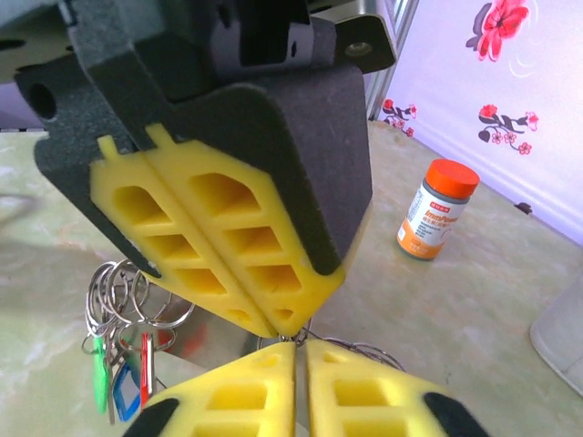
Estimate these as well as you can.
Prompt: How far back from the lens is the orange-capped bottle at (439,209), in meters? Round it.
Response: about 0.37 meters

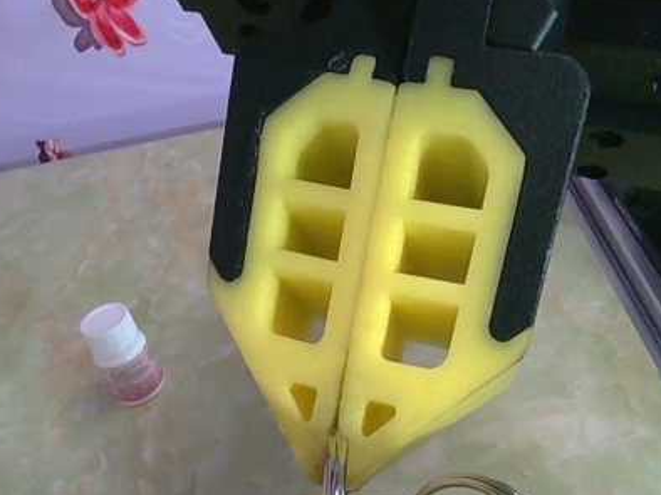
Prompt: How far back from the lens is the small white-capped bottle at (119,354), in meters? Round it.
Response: about 0.33 meters

